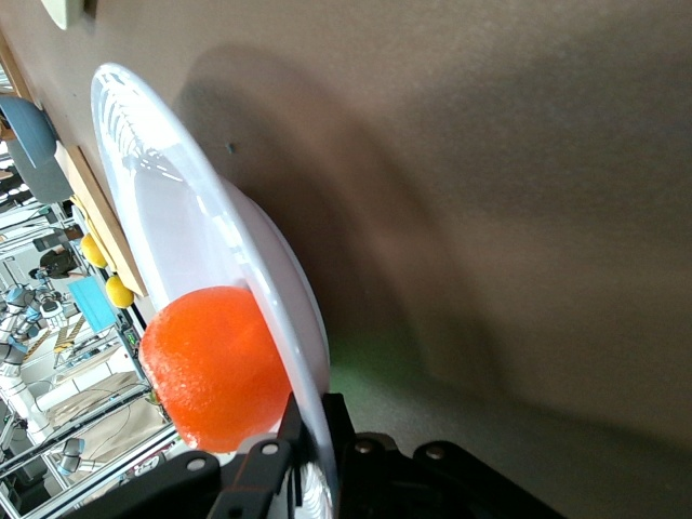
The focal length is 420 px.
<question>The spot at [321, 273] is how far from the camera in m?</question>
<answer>0.161</answer>
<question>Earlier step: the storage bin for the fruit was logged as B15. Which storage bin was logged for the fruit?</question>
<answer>The fruit's storage bin was logged as B15.</answer>
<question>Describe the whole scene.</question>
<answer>The view is turned on its side, with a white bowl holding an orange fruit next to black gripper parts on a plain brown surface. A blue bowl and yellow fruit-like objects are near the table's edge. Beyond them is a workspace with white and blue robot arms, metal framing and at least one person.</answer>
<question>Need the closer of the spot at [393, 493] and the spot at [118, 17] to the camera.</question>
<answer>spot at [393, 493]</answer>
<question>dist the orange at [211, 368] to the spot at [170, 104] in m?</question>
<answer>0.141</answer>
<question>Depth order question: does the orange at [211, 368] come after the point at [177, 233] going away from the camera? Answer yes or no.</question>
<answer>no</answer>
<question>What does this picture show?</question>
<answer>A close view from a gripper shows a bright orange fruit in a white bowl on a brown surface, with a cluttered robot lab behind it.</answer>
